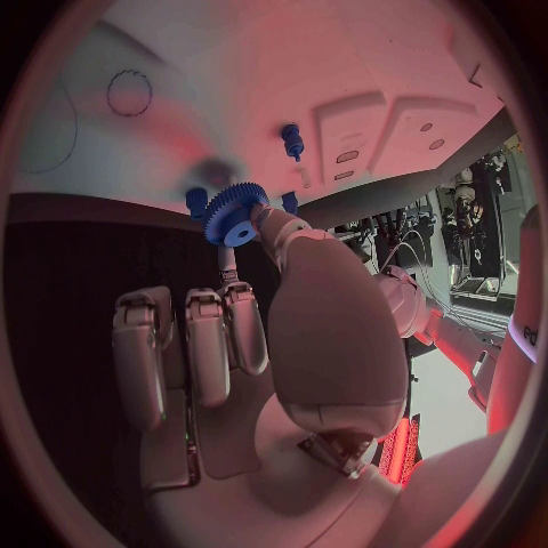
Tell me if the gear near (238, 212) is nearer to the camera than 7cm.
Answer:
No.
So how far is the gear near (238, 212) from pixel (219, 126) (cm)? Tell me briefly.
Answer:
It comes to 5.1cm.
Quick sanity check: pixel (188, 162) more than 20cm out from the camera?
Answer:
No.
